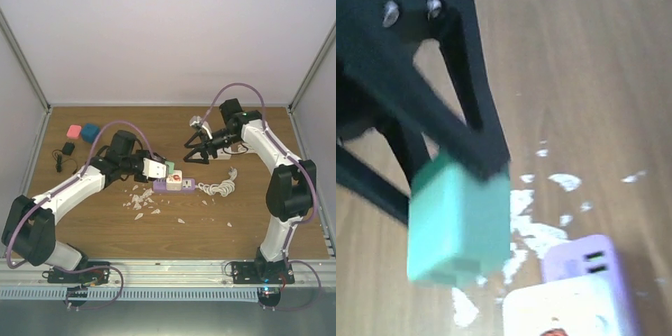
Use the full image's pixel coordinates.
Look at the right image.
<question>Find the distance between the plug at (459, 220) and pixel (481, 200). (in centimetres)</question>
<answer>Approximately 1.2 cm.</answer>
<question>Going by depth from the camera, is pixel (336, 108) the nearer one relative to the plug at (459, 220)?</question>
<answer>No</answer>
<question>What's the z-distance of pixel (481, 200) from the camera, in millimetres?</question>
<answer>Looks like 155 mm.</answer>
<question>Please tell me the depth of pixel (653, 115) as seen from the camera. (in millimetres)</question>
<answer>It's 361 mm away.</answer>
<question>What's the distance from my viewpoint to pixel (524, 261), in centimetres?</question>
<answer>That's 33.9 cm.</answer>
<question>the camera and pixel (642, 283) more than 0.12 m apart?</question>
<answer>Yes</answer>
